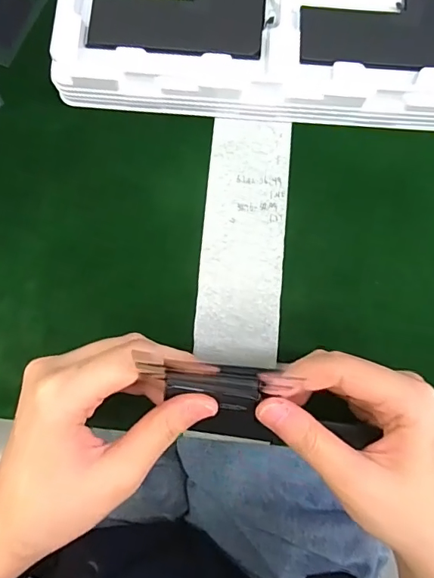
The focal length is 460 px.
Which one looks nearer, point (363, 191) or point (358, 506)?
point (358, 506)

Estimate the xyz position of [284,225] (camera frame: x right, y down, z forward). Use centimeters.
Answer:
(4.2, -4.0, 28.7)

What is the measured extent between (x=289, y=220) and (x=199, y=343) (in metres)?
0.094

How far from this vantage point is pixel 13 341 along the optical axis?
272 millimetres

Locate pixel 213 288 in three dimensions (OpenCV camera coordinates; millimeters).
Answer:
(-2, -1, 281)

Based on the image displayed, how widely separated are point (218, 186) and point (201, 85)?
6.1 centimetres

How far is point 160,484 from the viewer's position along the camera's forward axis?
442 mm

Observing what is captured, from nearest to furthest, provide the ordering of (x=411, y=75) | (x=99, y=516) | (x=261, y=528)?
(x=99, y=516) → (x=411, y=75) → (x=261, y=528)

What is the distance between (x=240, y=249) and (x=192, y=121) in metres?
0.090

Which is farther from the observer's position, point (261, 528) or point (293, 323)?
point (261, 528)

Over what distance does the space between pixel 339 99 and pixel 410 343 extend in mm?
151

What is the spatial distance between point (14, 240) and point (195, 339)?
0.416 feet

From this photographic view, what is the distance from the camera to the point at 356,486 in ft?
0.688

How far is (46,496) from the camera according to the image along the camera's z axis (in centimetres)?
19.5

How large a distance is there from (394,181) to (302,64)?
9.3cm

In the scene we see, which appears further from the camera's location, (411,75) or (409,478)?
(411,75)

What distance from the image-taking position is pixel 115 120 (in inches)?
11.44

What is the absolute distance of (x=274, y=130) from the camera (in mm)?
295

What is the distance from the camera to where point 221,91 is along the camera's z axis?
0.266 m

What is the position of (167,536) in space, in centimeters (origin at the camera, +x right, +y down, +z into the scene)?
(-4.6, 22.4, 44.6)

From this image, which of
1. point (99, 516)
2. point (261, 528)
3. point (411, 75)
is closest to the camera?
point (99, 516)

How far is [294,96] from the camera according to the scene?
26.8 cm

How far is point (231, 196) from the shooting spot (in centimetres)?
28.8
